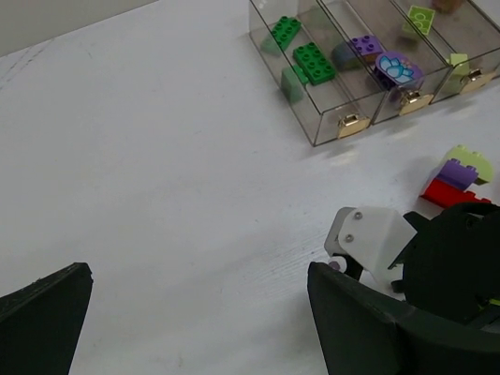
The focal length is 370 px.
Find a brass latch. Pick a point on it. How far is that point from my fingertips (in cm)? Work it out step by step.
Where the fingertips would meet: at (196, 270), depth ≈ 14.9 cm
Brass latch: at (352, 124), depth ≈ 41.7 cm
Forward = object depth - fingertip depth = 41.7 - 14.9 = 26.8 cm
Right of the fingertips ≈ 16.8 cm
Down from the fingertips ≈ -13.7 cm
Total distance = sqrt(forward^2 + right^2 + down^2) = sqrt(26.8^2 + 16.8^2 + (-13.7)^2) = 34.5 cm
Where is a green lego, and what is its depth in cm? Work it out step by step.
Position in the image: (318, 70)
Opposite edges: (303, 70), (324, 56)
Size in the image = sqrt((324 - 303)^2 + (70 - 56)^2) = 25 px
Actual size ≈ 3.6 cm
Distance from the camera = focal length * actual size / size in the image = 370 * 3.6 / 25 = 53.3 cm
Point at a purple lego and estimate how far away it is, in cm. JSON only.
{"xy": [369, 47], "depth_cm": 48.3}
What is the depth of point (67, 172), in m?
0.480
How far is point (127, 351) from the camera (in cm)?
38.8
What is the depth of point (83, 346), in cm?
39.4
